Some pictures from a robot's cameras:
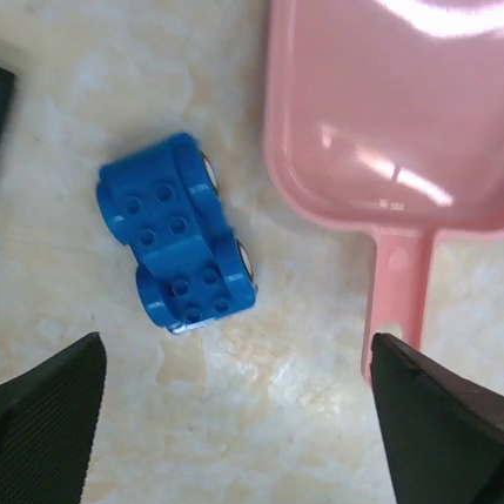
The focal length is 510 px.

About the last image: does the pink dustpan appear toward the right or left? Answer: right
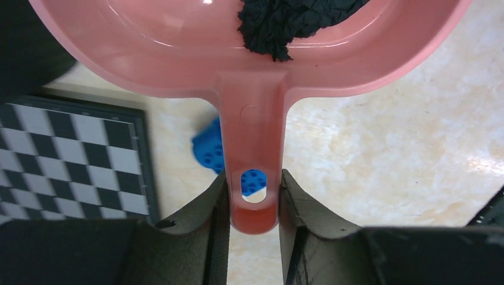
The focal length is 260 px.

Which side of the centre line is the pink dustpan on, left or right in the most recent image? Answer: left
